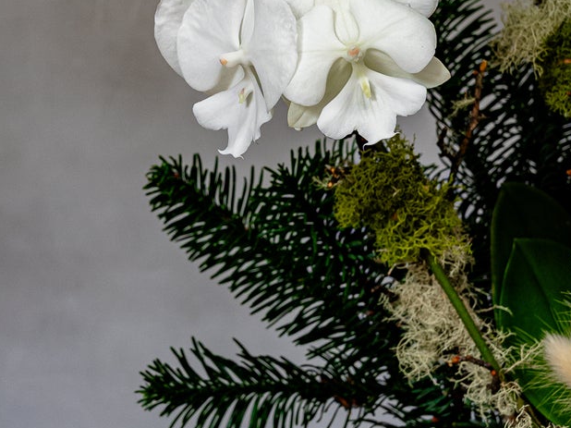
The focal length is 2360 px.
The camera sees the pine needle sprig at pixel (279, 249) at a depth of 86.2 cm.
